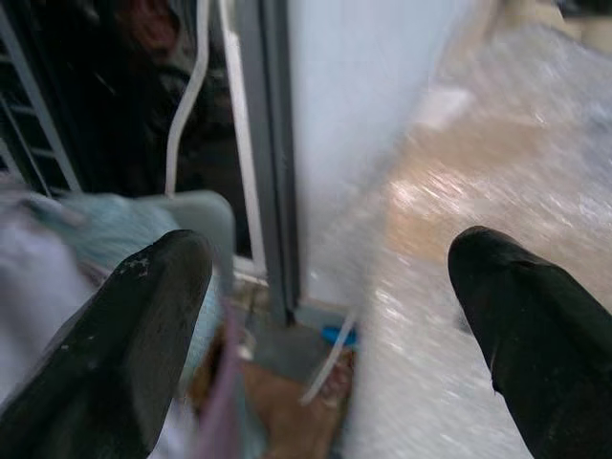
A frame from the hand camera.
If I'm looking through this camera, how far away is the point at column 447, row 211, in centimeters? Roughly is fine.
~20 cm
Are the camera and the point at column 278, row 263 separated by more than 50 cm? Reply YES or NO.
YES
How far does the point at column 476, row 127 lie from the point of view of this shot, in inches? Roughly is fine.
~8 in
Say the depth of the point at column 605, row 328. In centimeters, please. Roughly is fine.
~6 cm
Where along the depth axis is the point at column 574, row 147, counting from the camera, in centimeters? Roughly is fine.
~18 cm
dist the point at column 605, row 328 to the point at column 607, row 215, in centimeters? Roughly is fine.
~13 cm
